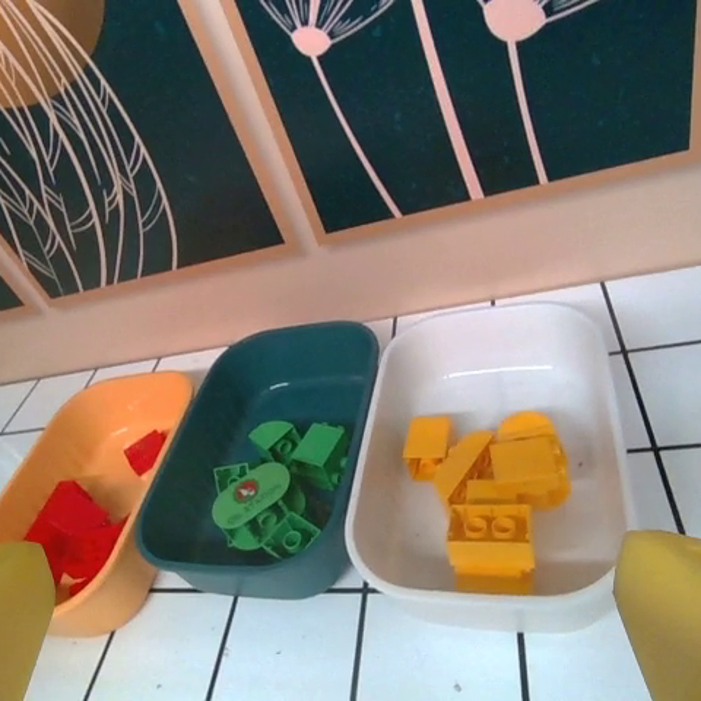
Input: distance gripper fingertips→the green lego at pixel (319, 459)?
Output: ~0.362 m.
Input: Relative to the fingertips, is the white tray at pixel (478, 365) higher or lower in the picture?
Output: Higher.
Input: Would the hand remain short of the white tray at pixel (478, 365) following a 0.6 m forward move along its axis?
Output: No.
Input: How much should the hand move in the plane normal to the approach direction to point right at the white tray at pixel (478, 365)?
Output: Right by 0.135 m, down by 0.154 m.
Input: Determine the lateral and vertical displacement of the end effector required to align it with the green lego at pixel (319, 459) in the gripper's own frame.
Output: Left by 0.001 m, down by 0.201 m.
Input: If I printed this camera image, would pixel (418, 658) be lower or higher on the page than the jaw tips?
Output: Lower.
